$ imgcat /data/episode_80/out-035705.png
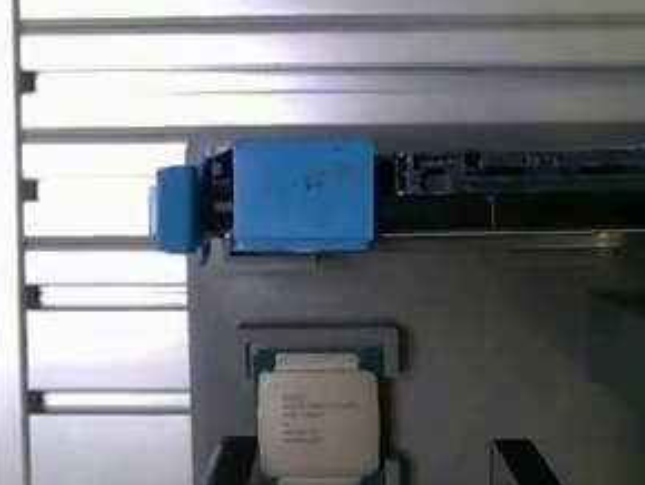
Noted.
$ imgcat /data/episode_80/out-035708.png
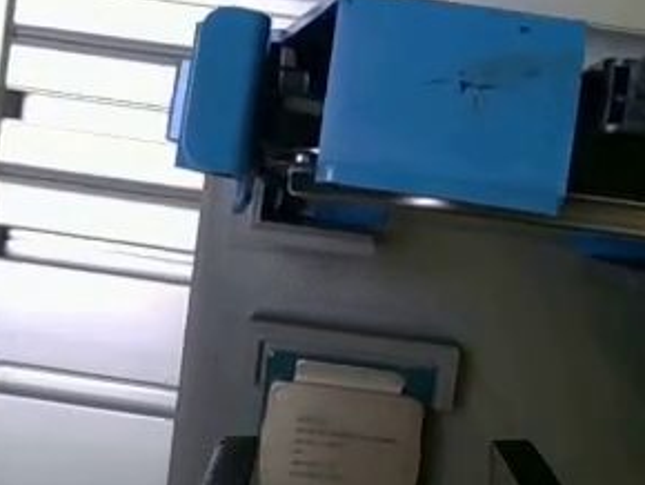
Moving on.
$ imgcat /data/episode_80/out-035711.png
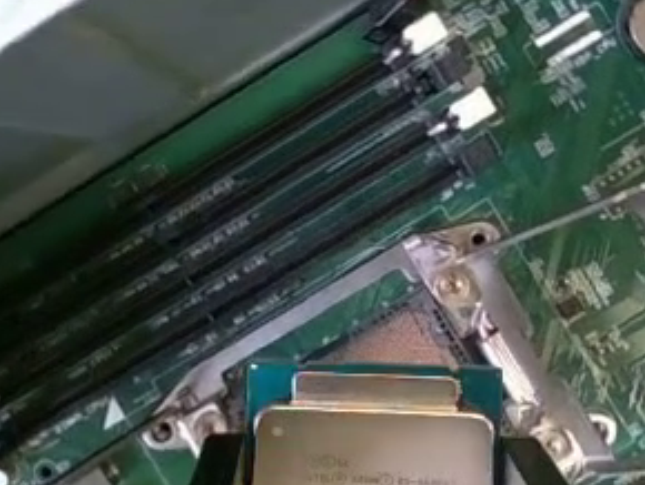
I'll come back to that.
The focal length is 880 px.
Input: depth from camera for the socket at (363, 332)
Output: Close to 21.8 centimeters.
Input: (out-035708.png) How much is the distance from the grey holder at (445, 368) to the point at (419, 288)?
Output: Around 2.3 centimeters.
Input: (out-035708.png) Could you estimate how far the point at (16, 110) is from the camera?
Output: Approximately 25.0 centimeters.
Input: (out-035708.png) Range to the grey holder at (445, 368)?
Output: Approximately 23.4 centimeters.
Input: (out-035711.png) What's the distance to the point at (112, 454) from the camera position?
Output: Roughly 22.7 centimeters from the viewpoint.
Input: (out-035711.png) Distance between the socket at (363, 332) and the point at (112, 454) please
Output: roughly 7.3 centimeters
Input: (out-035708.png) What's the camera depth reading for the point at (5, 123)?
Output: 24.8 centimeters or so.
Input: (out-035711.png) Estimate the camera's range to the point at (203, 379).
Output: Its depth is about 22.3 centimeters.
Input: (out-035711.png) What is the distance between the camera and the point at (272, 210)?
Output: Looks like 21.8 centimeters.
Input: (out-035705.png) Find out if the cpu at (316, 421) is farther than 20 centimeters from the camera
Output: yes
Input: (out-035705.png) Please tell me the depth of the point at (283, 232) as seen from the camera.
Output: It's about 15.9 centimeters away.
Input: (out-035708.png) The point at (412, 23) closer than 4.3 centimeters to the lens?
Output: no
